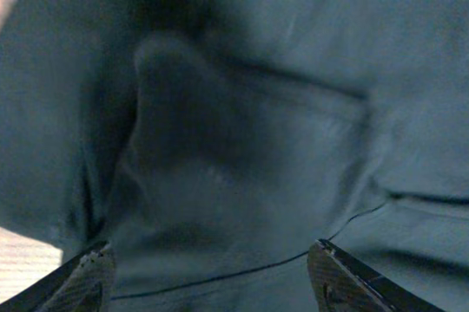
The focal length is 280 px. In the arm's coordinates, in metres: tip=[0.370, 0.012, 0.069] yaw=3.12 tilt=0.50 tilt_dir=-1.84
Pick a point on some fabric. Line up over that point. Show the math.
Fabric: pixel (209, 133)
Spot straight below the gripper: (193, 214)
Error right in the picture ≈ 0.009 m
Error up in the picture ≈ 0.050 m
Picture right, in the arm's axes = (cos(yaw), sin(yaw)) = (cos(3.12), sin(3.12)) = (-1.000, 0.022)
Picture up, in the arm's axes = (-sin(yaw), cos(yaw)) = (-0.022, -1.000)
Move = error right × picture right + error up × picture up = 0.009 × (-1.000, 0.022) + 0.050 × (-0.022, -1.000) = (-0.010, -0.050) m
Goal = tip + move = (0.370, 0.012) + (-0.010, -0.050) = (0.360, -0.038) m
Distance to move = √((-0.010)² + (-0.050)²) = 0.051 m
Already lined up (within 0.02 m)? 0.051 ≥ 0.02, so no
